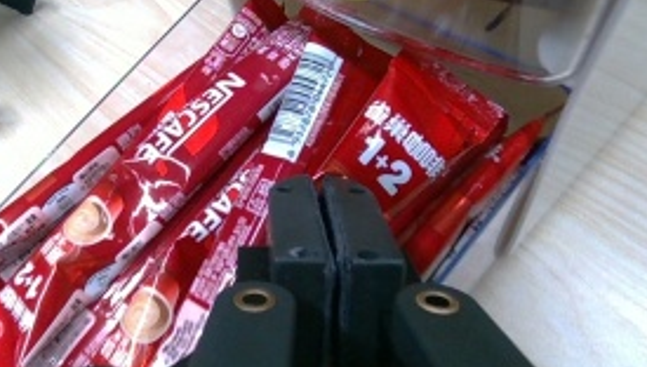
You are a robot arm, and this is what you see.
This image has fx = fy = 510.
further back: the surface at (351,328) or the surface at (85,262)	The surface at (85,262).
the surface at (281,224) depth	9cm.
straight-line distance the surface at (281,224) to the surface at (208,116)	8cm.
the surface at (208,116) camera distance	15cm.
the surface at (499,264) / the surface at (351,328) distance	13cm.
